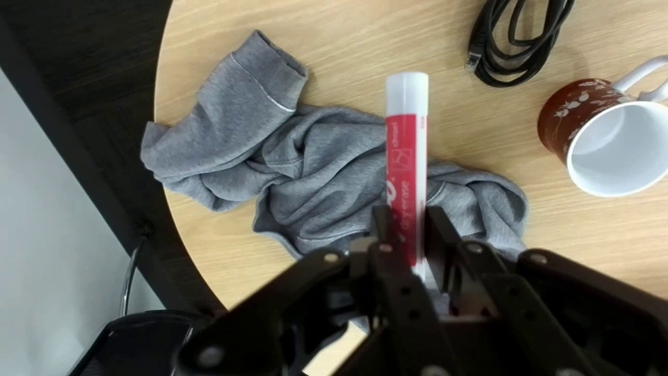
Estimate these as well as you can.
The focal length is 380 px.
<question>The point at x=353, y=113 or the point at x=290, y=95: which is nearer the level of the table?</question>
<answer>point at x=353, y=113</answer>
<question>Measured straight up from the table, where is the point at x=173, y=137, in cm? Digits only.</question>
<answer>4.5</answer>
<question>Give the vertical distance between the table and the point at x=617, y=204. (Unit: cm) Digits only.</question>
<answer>0.0</answer>
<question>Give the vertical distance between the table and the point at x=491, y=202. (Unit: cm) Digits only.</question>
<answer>3.4</answer>
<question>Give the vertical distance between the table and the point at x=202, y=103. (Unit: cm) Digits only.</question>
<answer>3.7</answer>
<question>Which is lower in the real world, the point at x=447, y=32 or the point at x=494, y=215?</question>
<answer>point at x=447, y=32</answer>
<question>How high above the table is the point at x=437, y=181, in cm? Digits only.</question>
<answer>3.5</answer>
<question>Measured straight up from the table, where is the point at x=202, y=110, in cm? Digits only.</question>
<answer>3.1</answer>
